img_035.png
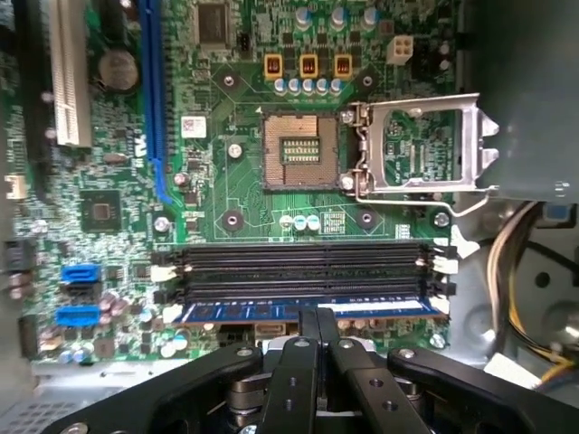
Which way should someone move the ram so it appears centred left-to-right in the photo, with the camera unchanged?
left
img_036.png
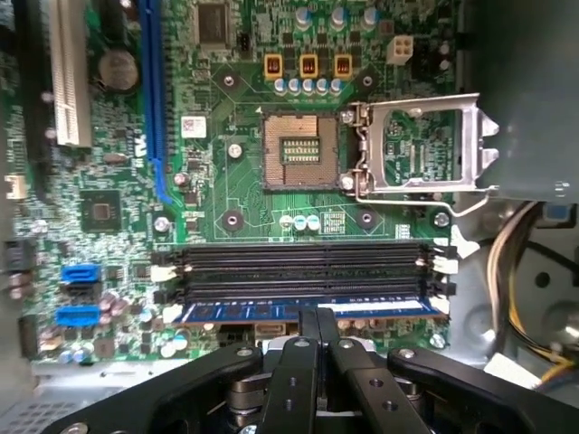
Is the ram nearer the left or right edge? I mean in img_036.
right
